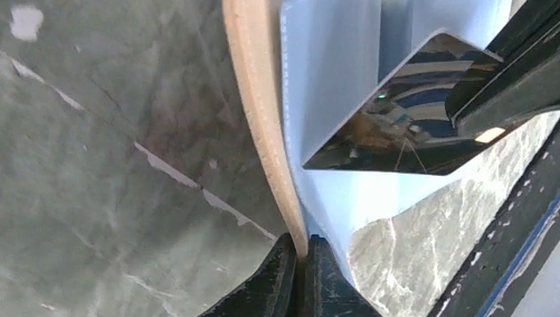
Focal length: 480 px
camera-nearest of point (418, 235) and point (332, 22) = Point (332, 22)
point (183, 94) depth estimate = 0.137 m
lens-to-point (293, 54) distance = 0.133 m
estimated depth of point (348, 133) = 0.136 m
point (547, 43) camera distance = 0.116 m
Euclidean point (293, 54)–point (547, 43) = 0.065 m
